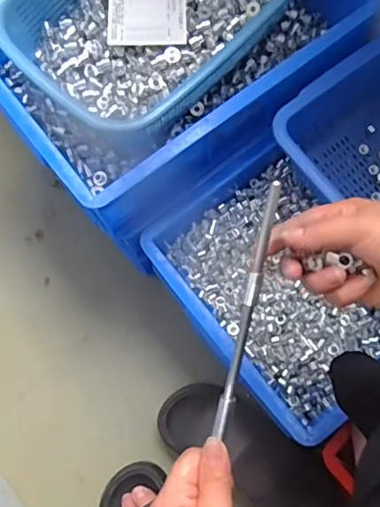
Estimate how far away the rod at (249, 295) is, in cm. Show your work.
Endpoints: (278, 180), (217, 438)
Real size ~ 19.5 cm
Size in the image = sqrt((278 - 217)**2 + (438 - 180)**2) = 265 px
Focal length ~ 530 px
Depth = focal length * real size / size in the image = 530 * 19.5 / 265 = 39.0 cm
